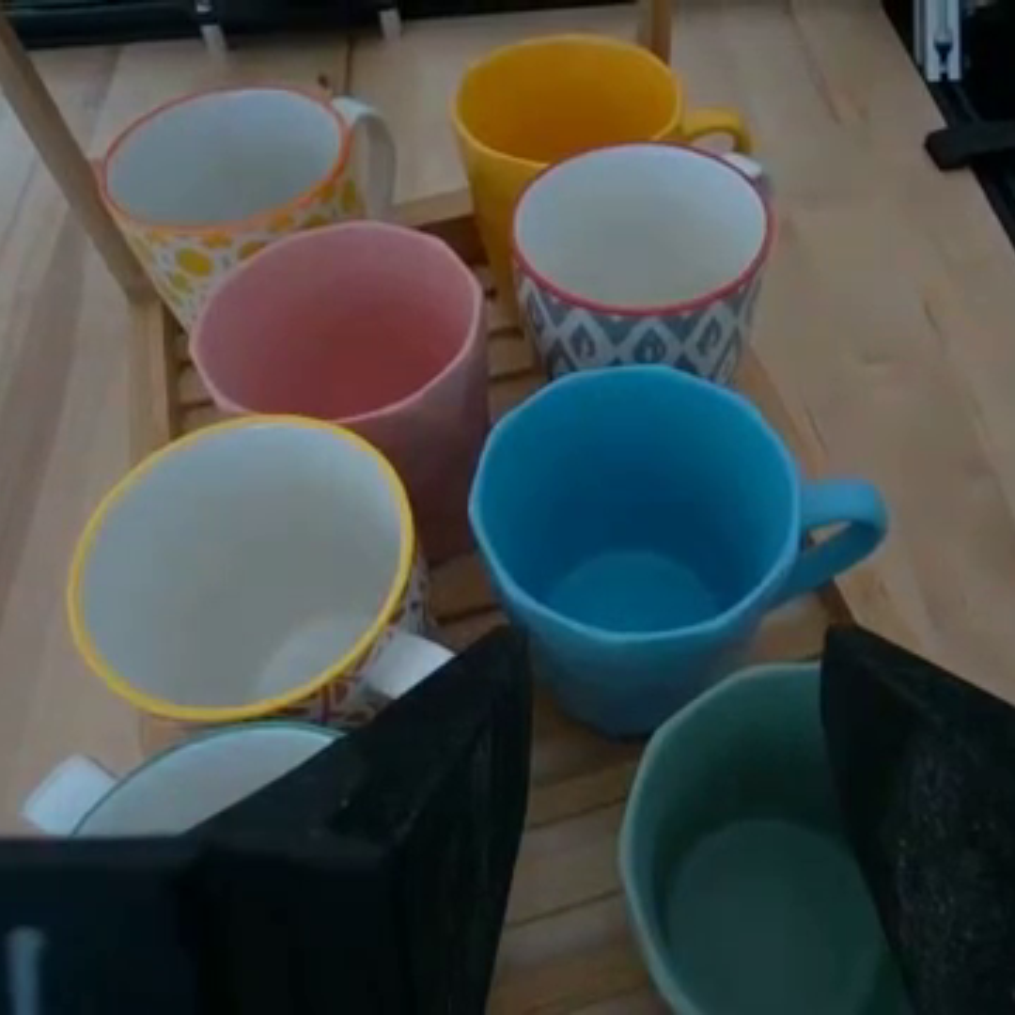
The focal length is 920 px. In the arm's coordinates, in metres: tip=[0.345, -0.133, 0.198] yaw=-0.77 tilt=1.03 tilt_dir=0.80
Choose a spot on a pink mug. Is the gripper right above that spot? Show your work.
Pink mug: at (336, 336)
Spot straight below the gripper: (660, 921)
Gap right in the image ~ -0.111 m
Gap up in the image ~ 0.205 m
Image right, in the arm's axes = (cos(yaw), sin(yaw)) = (cos(-0.77), sin(-0.77)) = (0.718, -0.696)
Image up, in the arm's axes = (-sin(yaw), cos(yaw)) = (0.696, 0.718)
Move = gap right * image right + gap up * image up = -0.111 * (0.718, -0.696) + 0.205 * (0.696, 0.718) = (0.063, 0.224) m
Target = tip + move = (0.345, -0.133) + (0.063, 0.224) = (0.408, 0.091) m
Length of the move = sqrt(0.063**2 + 0.224**2) = 0.233 m
Lined up (within 0.02 m)? 0.233 >= 0.02, so no
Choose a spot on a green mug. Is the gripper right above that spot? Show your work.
Green mug: at (751, 906)
Spot straight below the gripper: (660, 921)
Gap right in the image ~ 0.032 m
Gap up in the image ~ 0.026 m
Image right, in the arm's axes = (cos(yaw), sin(yaw)) = (cos(-0.77), sin(-0.77)) = (0.718, -0.696)
Image up, in the arm's axes = (-sin(yaw), cos(yaw)) = (0.696, 0.718)
Move = gap right * image right + gap up * image up = 0.032 * (0.718, -0.696) + 0.026 * (0.696, 0.718) = (0.041, -0.004) m
Target = tip + move = (0.345, -0.133) + (0.041, -0.004) = (0.386, -0.137) m
Length of the move = sqrt(0.041**2 + (-0.004)**2) = 0.041 m
Lined up (within 0.02 m)? 0.041 >= 0.02, so no
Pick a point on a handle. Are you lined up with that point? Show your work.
Handle: at (373, 184)
Spot straight below the gripper: (660, 921)
Gap right in the image ~ -0.104 m
Gap up in the image ~ 0.268 m
Image right, in the arm's axes = (cos(yaw), sin(yaw)) = (cos(-0.77), sin(-0.77)) = (0.718, -0.696)
Image up, in the arm's axes = (-sin(yaw), cos(yaw)) = (0.696, 0.718)
Move = gap right * image right + gap up * image up = -0.104 * (0.718, -0.696) + 0.268 * (0.696, 0.718) = (0.112, 0.265) m
Target = tip + move = (0.345, -0.133) + (0.112, 0.265) = (0.457, 0.132) m
Length of the move = sqrt(0.112**2 + 0.265**2) = 0.288 m
Lined up (within 0.02 m)? 0.288 >= 0.02, so no
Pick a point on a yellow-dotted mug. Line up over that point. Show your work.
Yellow-dotted mug: at (229, 167)
Spot straight below the gripper: (660, 921)
Gap right in the image ~ -0.154 m
Gap up in the image ~ 0.260 m
Image right, in the arm's axes = (cos(yaw), sin(yaw)) = (cos(-0.77), sin(-0.77)) = (0.718, -0.696)
Image up, in the arm's axes = (-sin(yaw), cos(yaw)) = (0.696, 0.718)
Move = gap right * image right + gap up * image up = -0.154 * (0.718, -0.696) + 0.260 * (0.696, 0.718) = (0.070, 0.294) m
Target = tip + move = (0.345, -0.133) + (0.070, 0.294) = (0.415, 0.161) m
Length of the move = sqrt(0.070**2 + 0.294**2) = 0.302 m
Already lined up (within 0.02 m)? 0.302 >= 0.02, so no
